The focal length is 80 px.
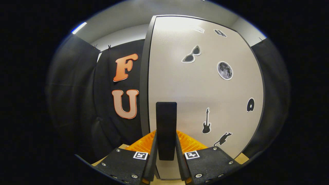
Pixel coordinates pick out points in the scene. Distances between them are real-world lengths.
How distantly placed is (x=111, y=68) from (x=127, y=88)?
1.188 ft

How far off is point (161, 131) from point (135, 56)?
2.672 ft

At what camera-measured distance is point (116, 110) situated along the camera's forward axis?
26.10 inches

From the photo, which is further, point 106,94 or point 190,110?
point 106,94

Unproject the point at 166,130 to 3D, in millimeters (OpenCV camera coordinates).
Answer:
(-1, 61, 118)

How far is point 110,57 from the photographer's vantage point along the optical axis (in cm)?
71.9

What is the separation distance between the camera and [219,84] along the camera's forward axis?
0.458ft

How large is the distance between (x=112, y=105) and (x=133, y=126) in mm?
303

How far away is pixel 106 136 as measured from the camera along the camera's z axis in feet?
2.031

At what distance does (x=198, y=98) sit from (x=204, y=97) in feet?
0.035

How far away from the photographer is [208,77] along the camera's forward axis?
142 millimetres

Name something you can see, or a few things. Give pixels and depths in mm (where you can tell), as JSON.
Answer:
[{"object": "guitar", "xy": [206, 124]}, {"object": "moon", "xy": [224, 70], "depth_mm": 137}, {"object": "cat", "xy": [222, 138]}, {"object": "disc", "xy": [250, 105]}, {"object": "dark upright door handle", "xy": [166, 129], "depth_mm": 118}, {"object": "pale shoe cabinet door", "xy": [206, 90]}]

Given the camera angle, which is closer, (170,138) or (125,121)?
(170,138)

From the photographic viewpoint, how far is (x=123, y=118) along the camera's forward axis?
657 mm

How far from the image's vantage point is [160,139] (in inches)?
4.59

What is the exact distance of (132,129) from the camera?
646mm

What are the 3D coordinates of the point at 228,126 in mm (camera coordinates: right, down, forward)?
(138, 78, 138)
